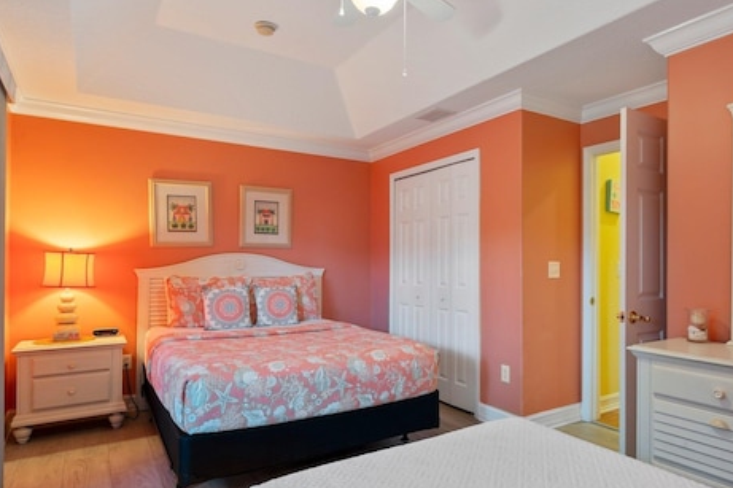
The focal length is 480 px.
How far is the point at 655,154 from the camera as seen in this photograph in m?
2.62

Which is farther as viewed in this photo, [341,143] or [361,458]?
[341,143]

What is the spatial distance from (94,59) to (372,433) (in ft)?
10.2

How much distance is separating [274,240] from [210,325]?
47.7 inches

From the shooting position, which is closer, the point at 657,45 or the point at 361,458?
the point at 361,458

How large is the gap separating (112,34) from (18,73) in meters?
0.73

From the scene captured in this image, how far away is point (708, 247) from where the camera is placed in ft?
7.36

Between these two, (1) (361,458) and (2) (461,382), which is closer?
(1) (361,458)

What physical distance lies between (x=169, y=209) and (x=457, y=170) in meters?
2.51

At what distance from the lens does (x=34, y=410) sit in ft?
10.9

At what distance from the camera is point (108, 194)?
4.13 meters

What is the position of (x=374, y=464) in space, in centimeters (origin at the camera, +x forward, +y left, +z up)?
(128, -2, -61)

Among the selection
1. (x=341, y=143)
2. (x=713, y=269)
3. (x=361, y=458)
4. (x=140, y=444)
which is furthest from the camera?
(x=341, y=143)

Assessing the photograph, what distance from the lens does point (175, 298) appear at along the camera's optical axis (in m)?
3.93

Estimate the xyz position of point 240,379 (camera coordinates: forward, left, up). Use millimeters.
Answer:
(2487, 644, -706)

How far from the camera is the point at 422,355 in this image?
3.01 metres

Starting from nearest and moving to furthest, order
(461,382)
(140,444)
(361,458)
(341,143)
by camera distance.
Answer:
(361,458)
(140,444)
(461,382)
(341,143)

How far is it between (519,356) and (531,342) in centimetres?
14

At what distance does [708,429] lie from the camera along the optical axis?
181 centimetres

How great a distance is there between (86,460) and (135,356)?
1.16m

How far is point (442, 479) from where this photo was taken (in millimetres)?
1174

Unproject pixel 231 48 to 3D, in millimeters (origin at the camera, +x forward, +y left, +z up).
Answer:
(3748, 995, 1449)

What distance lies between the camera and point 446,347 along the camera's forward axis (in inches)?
160
